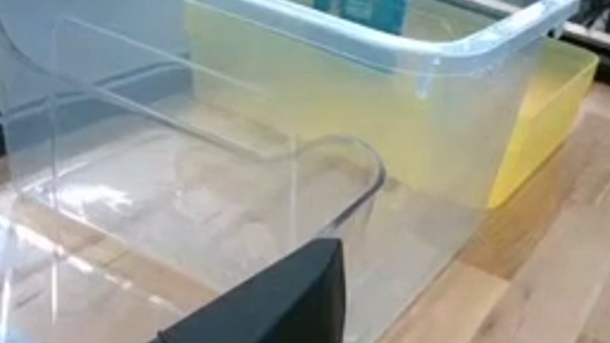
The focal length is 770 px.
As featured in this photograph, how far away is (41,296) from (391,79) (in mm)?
188

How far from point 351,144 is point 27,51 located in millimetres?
166

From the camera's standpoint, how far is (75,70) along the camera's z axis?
1.212 feet

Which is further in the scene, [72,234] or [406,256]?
[72,234]

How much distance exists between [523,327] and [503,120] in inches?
4.08

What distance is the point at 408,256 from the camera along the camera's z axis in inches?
13.79

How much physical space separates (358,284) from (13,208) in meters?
0.194

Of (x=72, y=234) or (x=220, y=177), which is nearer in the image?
(x=220, y=177)

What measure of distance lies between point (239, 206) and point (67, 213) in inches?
4.48

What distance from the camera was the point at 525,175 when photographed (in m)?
0.512

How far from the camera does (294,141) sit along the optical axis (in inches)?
12.60

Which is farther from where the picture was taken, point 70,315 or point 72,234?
point 72,234

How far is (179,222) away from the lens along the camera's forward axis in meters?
0.379

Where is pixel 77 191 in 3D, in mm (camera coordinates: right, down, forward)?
(-108, 10, 412)

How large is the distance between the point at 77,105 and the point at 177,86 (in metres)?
0.064

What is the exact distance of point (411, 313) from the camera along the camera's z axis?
0.378m

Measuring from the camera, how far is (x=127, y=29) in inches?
13.35

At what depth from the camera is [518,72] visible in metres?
0.358

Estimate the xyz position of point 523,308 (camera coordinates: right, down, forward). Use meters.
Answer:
(0.111, 0.071, 0.385)

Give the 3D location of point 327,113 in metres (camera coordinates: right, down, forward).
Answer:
(0.010, -0.023, 0.304)

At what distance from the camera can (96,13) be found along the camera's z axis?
345mm
